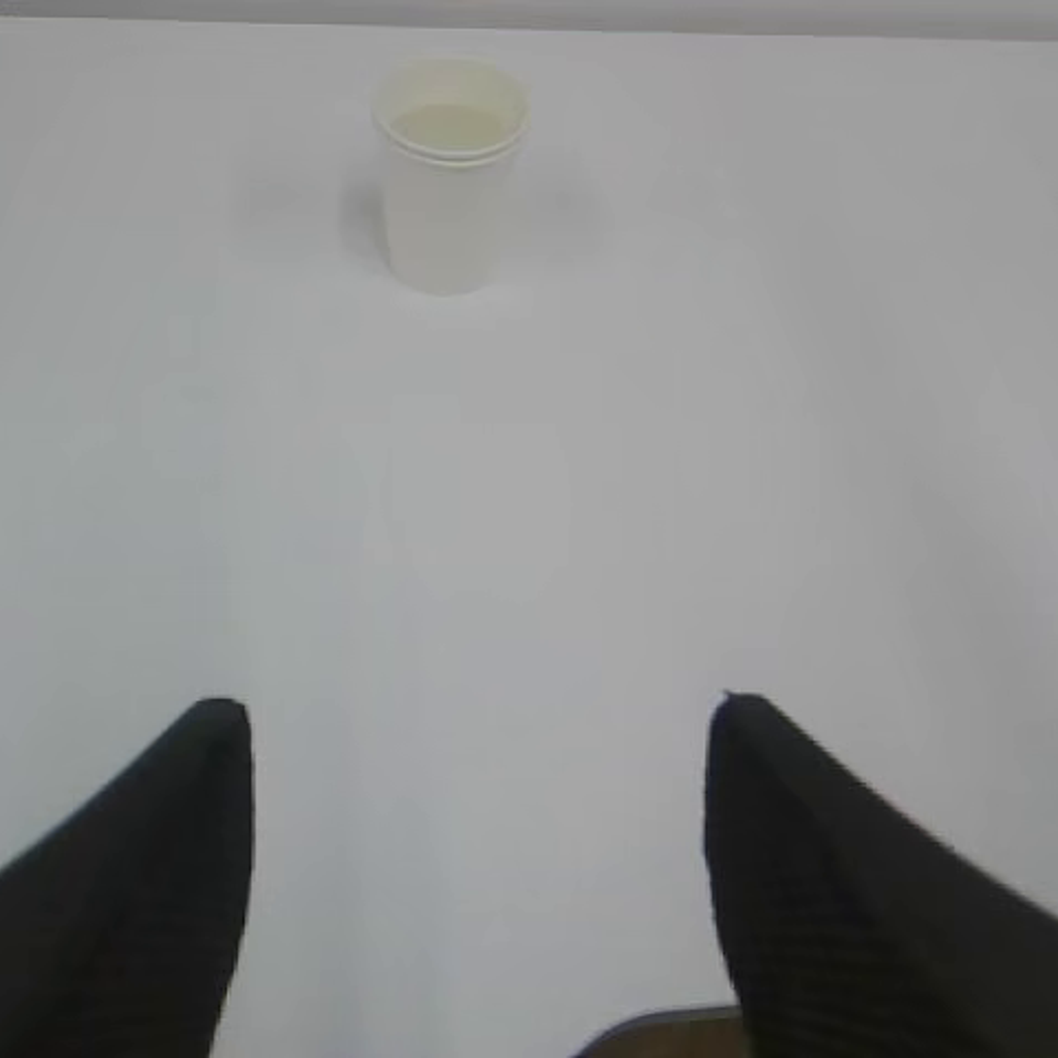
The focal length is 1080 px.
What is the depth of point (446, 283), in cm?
52.9
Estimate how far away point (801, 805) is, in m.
0.09
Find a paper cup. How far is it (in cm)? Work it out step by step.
Position in the image: (452, 115)
Opposite edges: (451, 60), (451, 292)
Size in the image = 292 - 60 = 232 px
Real size ≈ 10.4 cm
Distance = focal length * real size / size in the image = 1080 * 10.4 / 232 = 48.4 cm
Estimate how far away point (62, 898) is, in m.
0.08
